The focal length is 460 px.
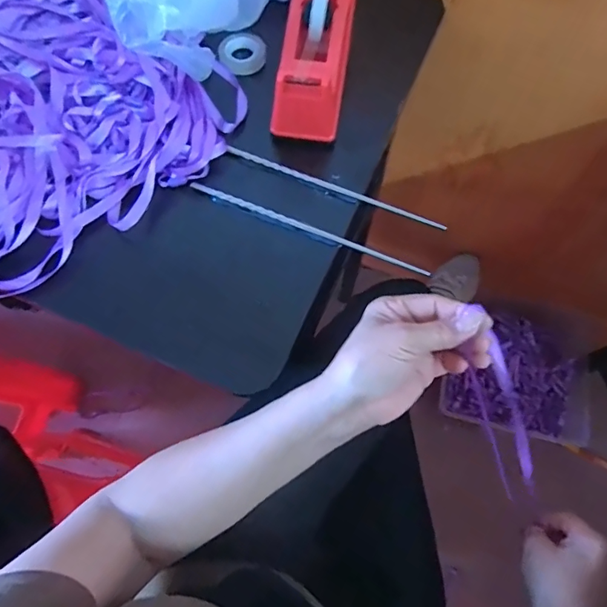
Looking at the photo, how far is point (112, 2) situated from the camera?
1.307 feet

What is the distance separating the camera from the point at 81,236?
397 mm

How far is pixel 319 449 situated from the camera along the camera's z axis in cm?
34.2

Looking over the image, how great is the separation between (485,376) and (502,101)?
1.812 feet

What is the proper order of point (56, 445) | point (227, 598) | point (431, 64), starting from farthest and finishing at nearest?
point (56, 445), point (431, 64), point (227, 598)

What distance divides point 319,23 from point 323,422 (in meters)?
0.35

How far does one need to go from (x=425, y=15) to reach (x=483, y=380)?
0.69 m

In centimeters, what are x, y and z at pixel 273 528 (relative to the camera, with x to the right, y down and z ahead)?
(-2.8, 20.6, 41.9)

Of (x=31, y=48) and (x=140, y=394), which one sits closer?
(x=31, y=48)

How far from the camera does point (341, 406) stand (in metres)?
0.32

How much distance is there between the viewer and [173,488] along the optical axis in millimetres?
338

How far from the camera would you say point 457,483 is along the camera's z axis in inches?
39.96

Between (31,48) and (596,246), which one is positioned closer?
(31,48)

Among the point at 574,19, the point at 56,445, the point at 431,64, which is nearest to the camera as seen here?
the point at 574,19

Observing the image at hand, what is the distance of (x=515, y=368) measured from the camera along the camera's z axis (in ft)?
3.20

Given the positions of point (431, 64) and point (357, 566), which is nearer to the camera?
point (357, 566)

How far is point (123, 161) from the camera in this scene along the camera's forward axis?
1.358 ft

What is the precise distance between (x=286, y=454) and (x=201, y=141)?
278 millimetres

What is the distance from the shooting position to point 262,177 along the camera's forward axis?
0.42m

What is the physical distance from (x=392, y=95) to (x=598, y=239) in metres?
0.46

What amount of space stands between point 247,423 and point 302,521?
0.516 ft

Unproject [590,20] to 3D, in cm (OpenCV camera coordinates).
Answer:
(33.6, -33.1, 53.1)

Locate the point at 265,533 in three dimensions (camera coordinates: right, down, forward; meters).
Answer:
(-0.034, 0.208, 0.415)
